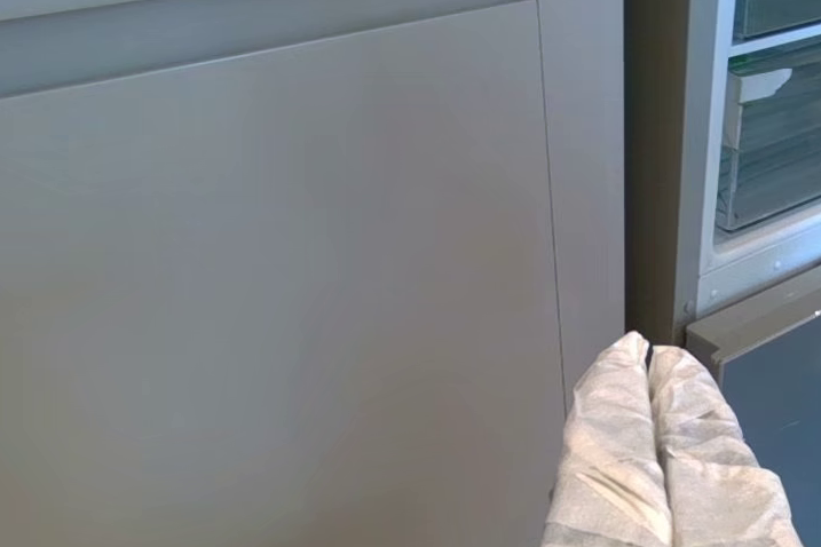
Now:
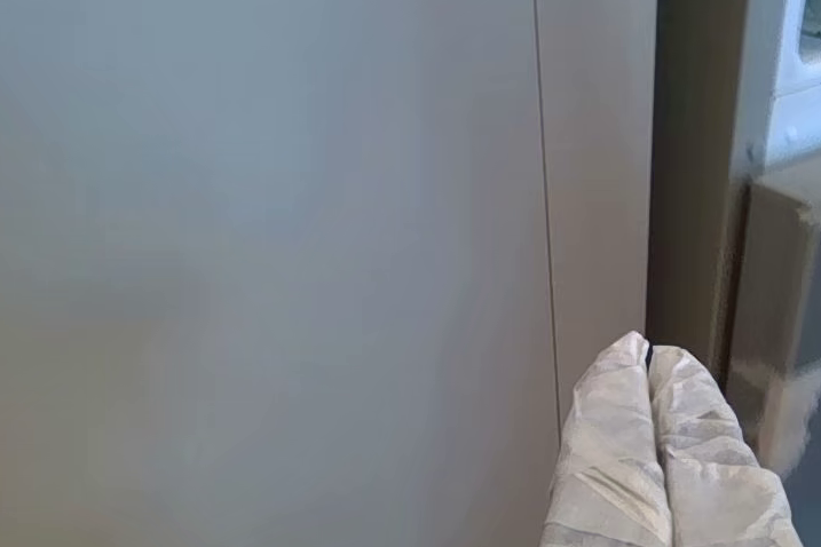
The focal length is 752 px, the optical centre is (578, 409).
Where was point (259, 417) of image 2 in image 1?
[398, 481]
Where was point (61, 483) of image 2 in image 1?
[299, 522]
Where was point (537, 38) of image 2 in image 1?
[555, 270]
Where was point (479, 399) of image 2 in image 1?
[519, 462]
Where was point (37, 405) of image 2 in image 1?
[296, 483]
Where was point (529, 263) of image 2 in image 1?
[550, 383]
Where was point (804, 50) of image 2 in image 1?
[717, 245]
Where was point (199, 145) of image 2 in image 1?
[385, 351]
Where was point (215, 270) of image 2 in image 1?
[385, 408]
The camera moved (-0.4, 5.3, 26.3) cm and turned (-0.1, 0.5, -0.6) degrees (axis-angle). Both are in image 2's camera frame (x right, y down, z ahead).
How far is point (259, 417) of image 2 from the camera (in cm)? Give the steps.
In image 1: (398, 481)
Lens distortion: small
With the camera's turn undone = (398, 481) rotated by (0.1, -0.5, 0.6) degrees = (390, 478)
Parallax in x = 390 − 259 = 131 px
Pixels from centre = 390 − 578 = -188 px
Depth = (focal length × move right − pixels from centre × move ahead) / parallax = (752 × (-0.4) − (-188) × 26.3) / 131 = (-300.8 − (-4944.4)) / 131 = 4643.6 / 131 = 35.4 cm
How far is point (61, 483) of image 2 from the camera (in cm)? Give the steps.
In image 1: (299, 522)
Lens distortion: small
With the camera's turn undone = (299, 522) rotated by (0.1, -0.5, 0.6) degrees = (290, 518)
Parallax in x = 290 − 61 = 229 px
Pixels from centre = 290 − 578 = -288 px
Depth = (focal length × move right − pixels from centre × move ahead) / parallax = (752 × (-0.4) − (-288) × 26.3) / 229 = (-300.8 − (-7574.4)) / 229 = 7273.6 / 229 = 31.8 cm
